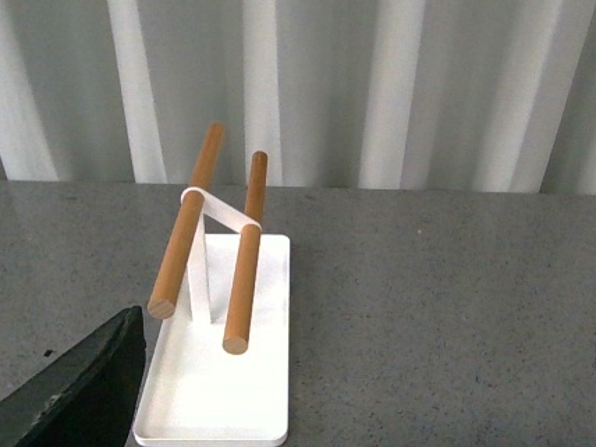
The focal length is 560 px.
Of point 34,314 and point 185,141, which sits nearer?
point 34,314

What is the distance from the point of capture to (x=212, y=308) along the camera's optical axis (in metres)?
0.50

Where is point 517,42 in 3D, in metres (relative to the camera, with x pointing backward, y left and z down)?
(-0.614, -0.248, -0.205)

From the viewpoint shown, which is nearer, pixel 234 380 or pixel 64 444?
pixel 64 444

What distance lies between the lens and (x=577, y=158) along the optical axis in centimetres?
71.8

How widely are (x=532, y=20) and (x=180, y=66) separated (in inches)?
15.58

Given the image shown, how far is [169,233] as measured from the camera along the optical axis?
24.26 inches

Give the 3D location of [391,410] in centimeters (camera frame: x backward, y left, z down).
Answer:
(-41.8, -7.1, 14.0)

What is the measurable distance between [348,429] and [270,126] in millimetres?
375

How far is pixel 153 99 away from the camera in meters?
0.64

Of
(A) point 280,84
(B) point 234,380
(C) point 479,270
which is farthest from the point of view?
(A) point 280,84

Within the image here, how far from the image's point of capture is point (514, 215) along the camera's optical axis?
26.31 inches

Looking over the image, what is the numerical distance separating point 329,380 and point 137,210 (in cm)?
33.3

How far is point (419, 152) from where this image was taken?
0.69 m

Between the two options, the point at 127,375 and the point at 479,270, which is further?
the point at 479,270

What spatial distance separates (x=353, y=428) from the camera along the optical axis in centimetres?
40.4

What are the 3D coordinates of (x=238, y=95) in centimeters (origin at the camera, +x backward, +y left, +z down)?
(-66.9, 7.1, -15.4)

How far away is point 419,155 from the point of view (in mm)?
689

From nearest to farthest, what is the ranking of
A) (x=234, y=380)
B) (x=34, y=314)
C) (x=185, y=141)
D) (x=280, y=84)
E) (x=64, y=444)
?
(x=64, y=444), (x=234, y=380), (x=34, y=314), (x=280, y=84), (x=185, y=141)

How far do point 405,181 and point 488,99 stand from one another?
141mm

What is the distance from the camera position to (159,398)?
422mm

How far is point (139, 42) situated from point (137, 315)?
1.829ft

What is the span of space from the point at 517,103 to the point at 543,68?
0.168 ft
